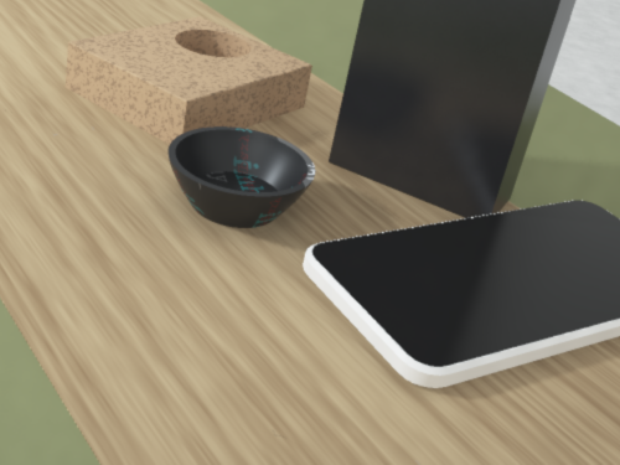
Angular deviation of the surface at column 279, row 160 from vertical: 26 degrees
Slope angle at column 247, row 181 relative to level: 1 degree
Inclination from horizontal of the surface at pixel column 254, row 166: 58 degrees
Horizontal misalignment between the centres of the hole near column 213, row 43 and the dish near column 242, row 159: 123 mm
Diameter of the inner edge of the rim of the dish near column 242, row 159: 53 mm
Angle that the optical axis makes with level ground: 30 degrees
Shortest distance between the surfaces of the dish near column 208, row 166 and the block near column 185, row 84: 20 mm
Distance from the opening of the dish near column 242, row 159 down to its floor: 16 mm
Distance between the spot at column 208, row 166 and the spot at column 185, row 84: 50 mm
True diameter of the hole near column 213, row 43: 40 mm
